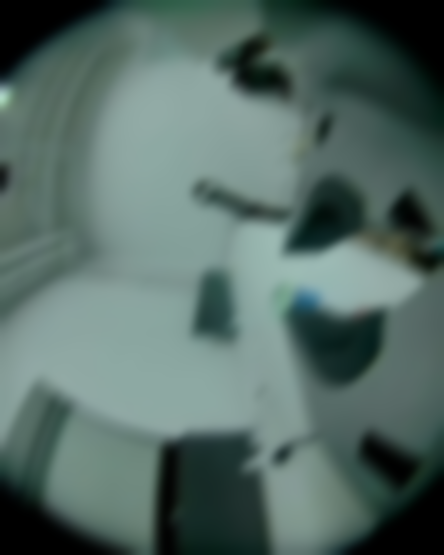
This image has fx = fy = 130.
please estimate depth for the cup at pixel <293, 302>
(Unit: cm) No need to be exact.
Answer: Its depth is about 20 centimeters.
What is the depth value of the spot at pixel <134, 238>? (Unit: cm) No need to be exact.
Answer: 134 centimeters, roughly.
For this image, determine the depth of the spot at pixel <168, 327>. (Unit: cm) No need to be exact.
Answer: Around 78 centimeters.
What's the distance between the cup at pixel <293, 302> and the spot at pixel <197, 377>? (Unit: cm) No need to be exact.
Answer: About 59 centimeters apart.
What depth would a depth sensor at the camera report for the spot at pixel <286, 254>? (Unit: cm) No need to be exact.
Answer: Estimated at 36 centimeters.
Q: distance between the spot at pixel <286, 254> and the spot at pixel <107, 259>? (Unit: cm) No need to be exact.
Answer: I get 198 centimeters.
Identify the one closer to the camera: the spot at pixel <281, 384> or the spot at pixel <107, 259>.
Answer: The spot at pixel <281, 384>, it seems.
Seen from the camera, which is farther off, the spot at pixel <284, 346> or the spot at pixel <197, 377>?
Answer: The spot at pixel <197, 377> lies farther out.
